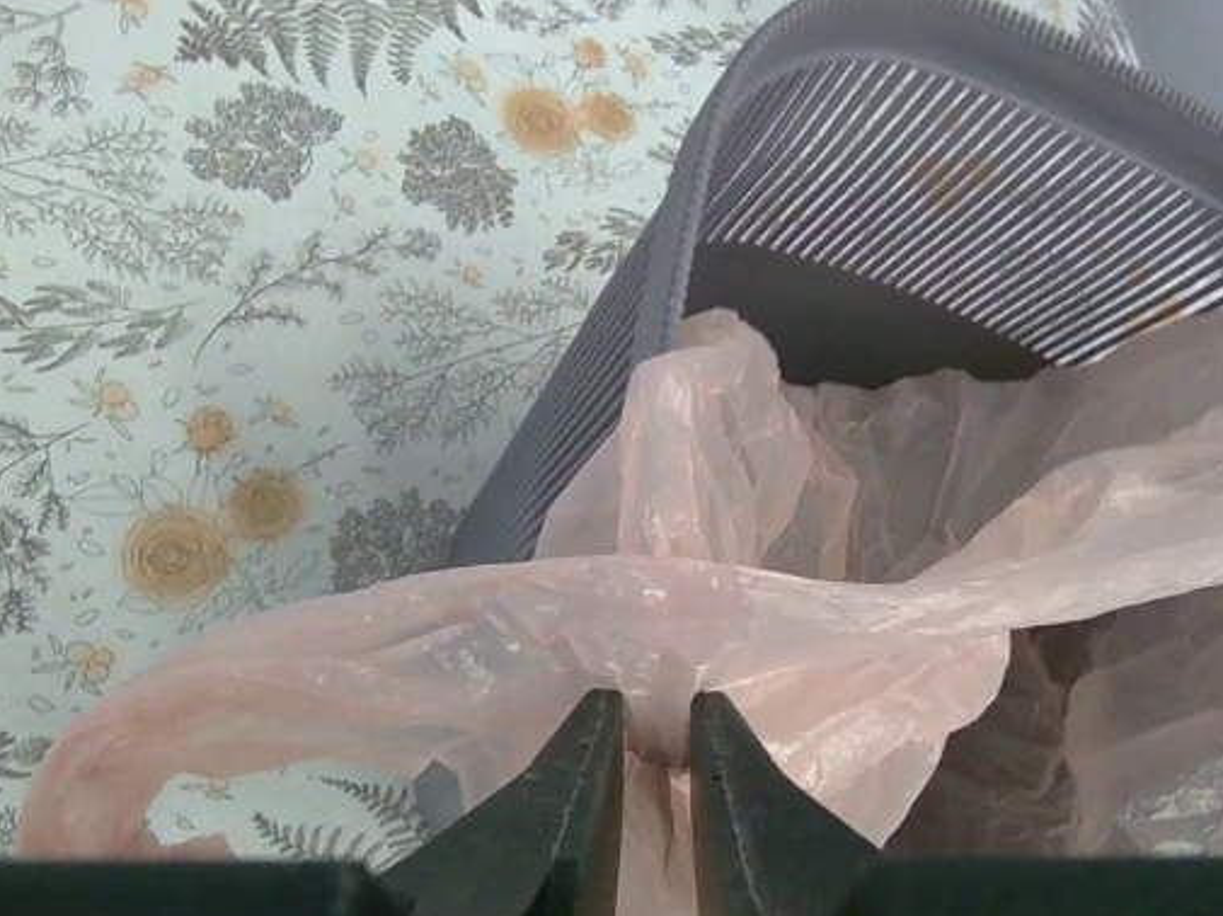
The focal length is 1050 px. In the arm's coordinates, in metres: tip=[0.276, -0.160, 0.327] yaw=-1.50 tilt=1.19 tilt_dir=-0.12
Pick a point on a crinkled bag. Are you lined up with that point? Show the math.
Crinkled bag: pixel (1187, 568)
Spot straight below the gripper: (340, 800)
Gap right in the picture ≈ 0.109 m
Gap up in the picture ≈ 0.032 m
Picture right, in the arm's axes = (cos(yaw), sin(yaw)) = (cos(-1.50), sin(-1.50)) = (0.071, -0.997)
Picture up, in the arm's axes = (-sin(yaw), cos(yaw)) = (0.997, 0.071)
Move = gap right × picture right + gap up × picture up = 0.109 × (0.071, -0.997) + 0.032 × (0.997, 0.071) = (0.040, -0.106) m
New position = tip + move = (0.276, -0.160) + (0.040, -0.106) = (0.316, -0.266) m
Distance to move = √(0.040² + (-0.106)²) = 0.113 m
Lined up (within 0.02 m)? 0.113 ≥ 0.02, so no
